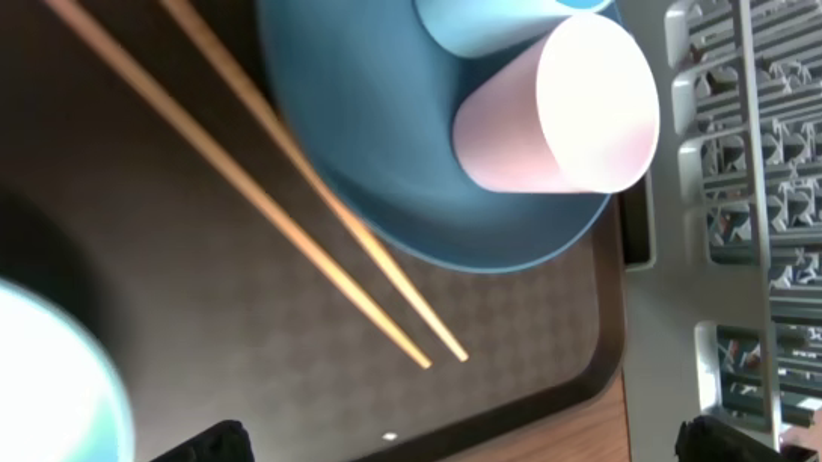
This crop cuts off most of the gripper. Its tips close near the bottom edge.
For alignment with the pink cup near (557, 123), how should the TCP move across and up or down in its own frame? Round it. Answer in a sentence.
The move is 0.04m to the right and 0.04m up.
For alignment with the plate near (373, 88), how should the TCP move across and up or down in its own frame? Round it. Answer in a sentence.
The move is 0.04m to the left and 0.05m up.
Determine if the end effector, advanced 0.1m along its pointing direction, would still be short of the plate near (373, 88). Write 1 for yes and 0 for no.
1
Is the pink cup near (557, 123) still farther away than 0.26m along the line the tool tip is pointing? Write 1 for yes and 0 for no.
0
